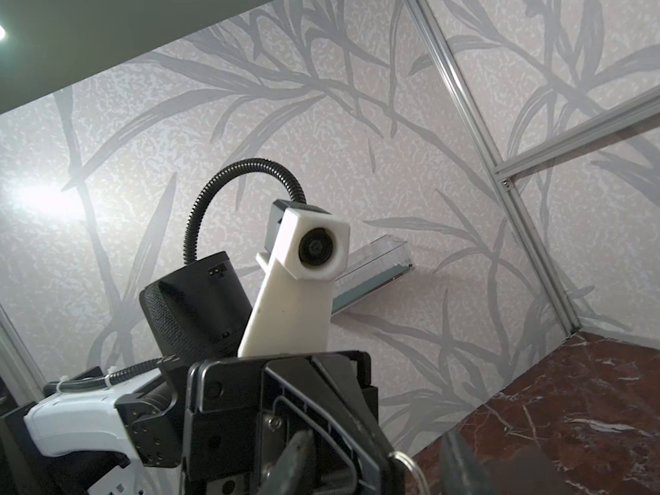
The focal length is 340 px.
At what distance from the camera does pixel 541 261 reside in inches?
30.02

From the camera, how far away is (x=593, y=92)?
0.492 meters

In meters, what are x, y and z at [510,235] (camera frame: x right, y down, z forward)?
(0.446, -0.026, 0.786)

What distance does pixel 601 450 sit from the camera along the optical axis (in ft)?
1.441

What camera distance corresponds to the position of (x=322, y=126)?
0.767m

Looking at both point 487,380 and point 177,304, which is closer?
point 177,304

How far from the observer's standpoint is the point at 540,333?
781 mm

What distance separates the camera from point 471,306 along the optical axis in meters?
0.774

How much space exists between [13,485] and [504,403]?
724 millimetres

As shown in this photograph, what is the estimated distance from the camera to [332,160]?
76.6 centimetres

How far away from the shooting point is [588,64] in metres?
0.483

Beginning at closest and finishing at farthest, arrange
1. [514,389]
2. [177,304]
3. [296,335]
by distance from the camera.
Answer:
[296,335]
[177,304]
[514,389]

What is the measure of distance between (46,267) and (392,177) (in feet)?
2.311

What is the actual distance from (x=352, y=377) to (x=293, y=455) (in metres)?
0.085

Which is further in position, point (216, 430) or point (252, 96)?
point (252, 96)

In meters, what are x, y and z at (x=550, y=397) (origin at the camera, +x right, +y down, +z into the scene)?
(0.416, 0.265, 0.588)

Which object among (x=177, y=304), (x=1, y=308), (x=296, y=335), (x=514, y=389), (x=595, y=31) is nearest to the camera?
(x=296, y=335)

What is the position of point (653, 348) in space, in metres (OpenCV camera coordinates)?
(0.587, 0.171, 0.543)

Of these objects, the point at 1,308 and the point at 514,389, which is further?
the point at 1,308

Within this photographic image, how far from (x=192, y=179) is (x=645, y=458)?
87.0 centimetres

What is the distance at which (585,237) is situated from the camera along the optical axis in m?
0.629

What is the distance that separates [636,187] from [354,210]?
0.516 meters

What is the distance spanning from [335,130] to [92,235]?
20.52 inches
